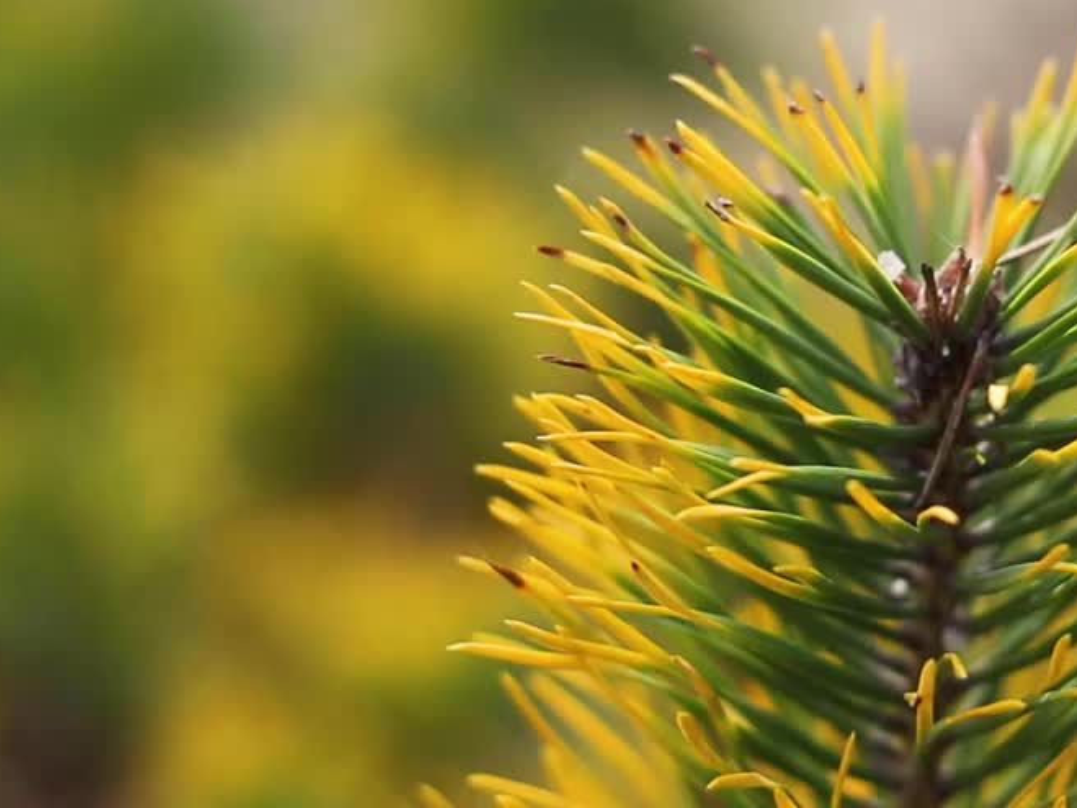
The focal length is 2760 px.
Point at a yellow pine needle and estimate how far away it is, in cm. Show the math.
Position in the image: (549, 656)
Edges: (450, 650), (647, 659)
Apparent size = √((647 − 450)² + (659 − 650)²) = 197 px
True size ≈ 1.7 cm
Depth = focal length × true size ÷ apparent size = 2760 × 1.7 ÷ 197 = 23.8 cm
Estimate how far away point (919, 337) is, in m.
0.249
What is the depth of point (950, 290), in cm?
24.7
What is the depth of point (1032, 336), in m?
0.248
